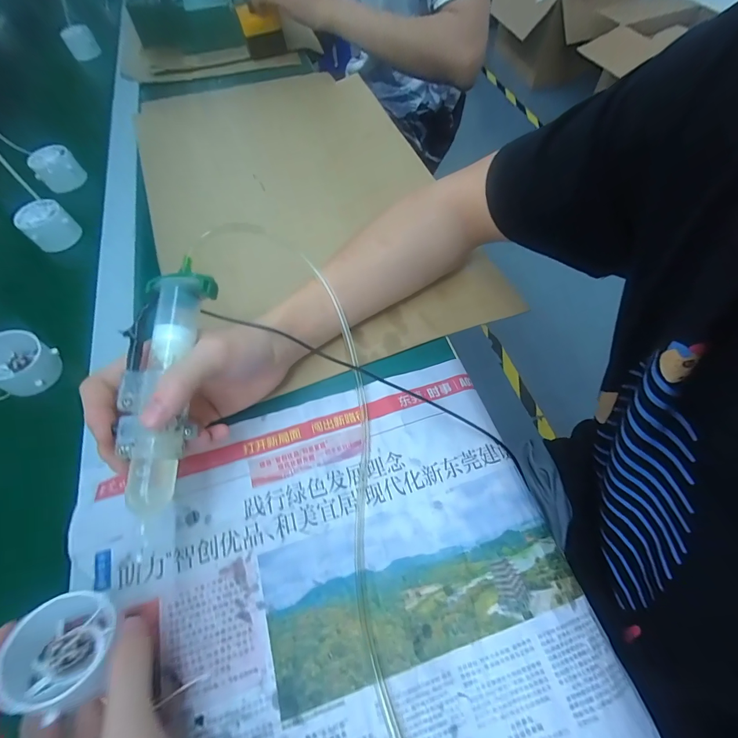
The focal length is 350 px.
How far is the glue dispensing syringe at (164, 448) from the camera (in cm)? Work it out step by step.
Edges: (190, 265), (135, 558)
True size ≈ 19.7 cm
Apparent size = √((190 − 135)² + (558 − 265)²) = 298 px
Distance from the camera = focal length × true size ÷ apparent size = 350 × 19.7 ÷ 298 = 23.1 cm
